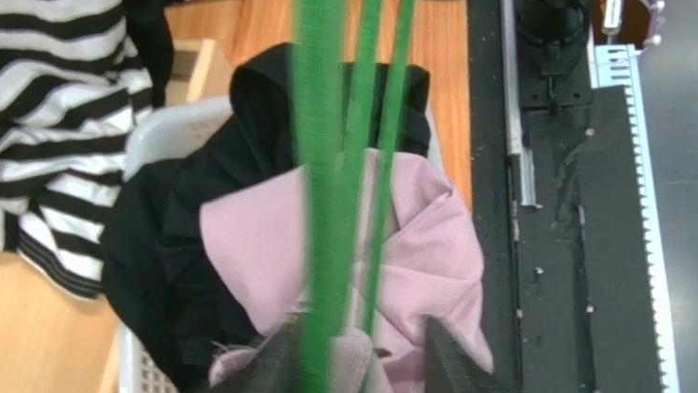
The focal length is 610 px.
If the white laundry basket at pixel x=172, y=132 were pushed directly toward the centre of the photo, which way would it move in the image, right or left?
Right.

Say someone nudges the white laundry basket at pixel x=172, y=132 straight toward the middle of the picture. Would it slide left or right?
Right.

